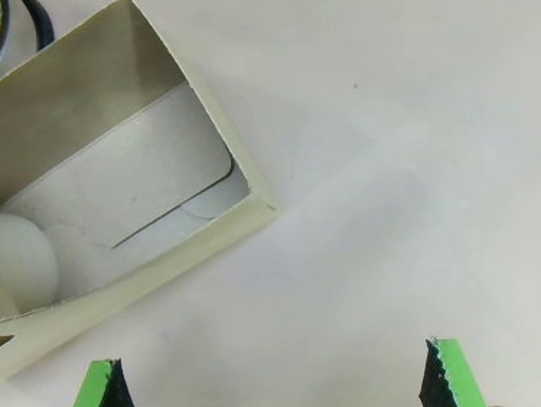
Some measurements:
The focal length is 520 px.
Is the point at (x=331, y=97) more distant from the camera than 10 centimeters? yep
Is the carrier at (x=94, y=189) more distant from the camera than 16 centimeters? yep
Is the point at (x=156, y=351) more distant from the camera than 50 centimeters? nope
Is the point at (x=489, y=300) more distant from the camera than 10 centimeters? yep
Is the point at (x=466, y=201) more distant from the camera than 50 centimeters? nope
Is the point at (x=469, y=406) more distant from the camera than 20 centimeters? nope
